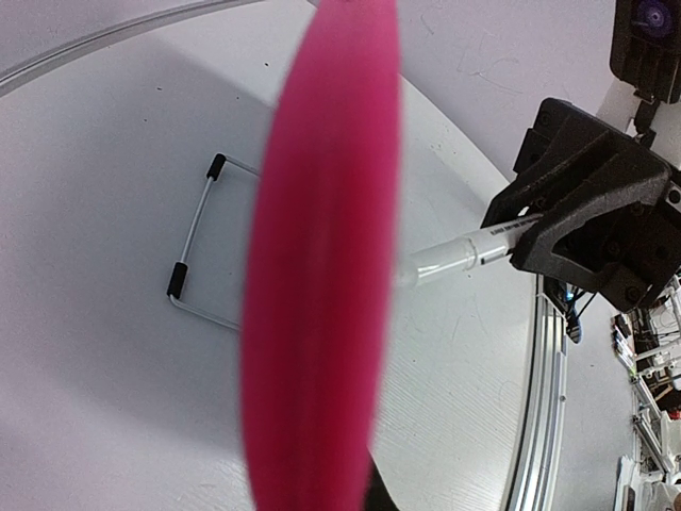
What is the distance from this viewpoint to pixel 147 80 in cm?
34.1

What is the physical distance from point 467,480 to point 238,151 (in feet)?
1.41

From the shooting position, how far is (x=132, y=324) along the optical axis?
0.765 ft

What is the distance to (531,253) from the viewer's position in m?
0.11

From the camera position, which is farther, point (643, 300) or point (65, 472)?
point (65, 472)

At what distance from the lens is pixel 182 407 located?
0.23m

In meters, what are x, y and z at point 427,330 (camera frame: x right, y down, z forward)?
(0.106, 0.090, 0.384)

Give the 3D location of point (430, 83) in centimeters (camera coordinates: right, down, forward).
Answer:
(21.2, -35.4, 70.3)

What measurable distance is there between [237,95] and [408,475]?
1.481 ft

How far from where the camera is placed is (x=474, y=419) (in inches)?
14.17

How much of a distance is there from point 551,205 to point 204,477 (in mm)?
261

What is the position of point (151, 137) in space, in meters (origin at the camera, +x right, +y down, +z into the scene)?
(-0.175, -0.108, 0.312)

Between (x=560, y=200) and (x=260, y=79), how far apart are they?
425 mm

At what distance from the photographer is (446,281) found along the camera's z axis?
441 mm

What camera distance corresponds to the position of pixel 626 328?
787 mm

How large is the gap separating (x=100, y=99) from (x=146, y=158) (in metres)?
0.09

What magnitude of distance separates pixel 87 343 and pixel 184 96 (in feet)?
0.92

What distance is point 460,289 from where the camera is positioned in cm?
44.8

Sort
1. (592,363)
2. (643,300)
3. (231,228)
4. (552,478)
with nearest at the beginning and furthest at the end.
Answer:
(643,300), (231,228), (552,478), (592,363)

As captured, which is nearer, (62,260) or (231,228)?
(62,260)

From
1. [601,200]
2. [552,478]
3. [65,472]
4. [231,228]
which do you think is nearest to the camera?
[601,200]

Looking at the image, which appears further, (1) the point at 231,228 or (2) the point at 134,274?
(1) the point at 231,228

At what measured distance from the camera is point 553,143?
0.401ft
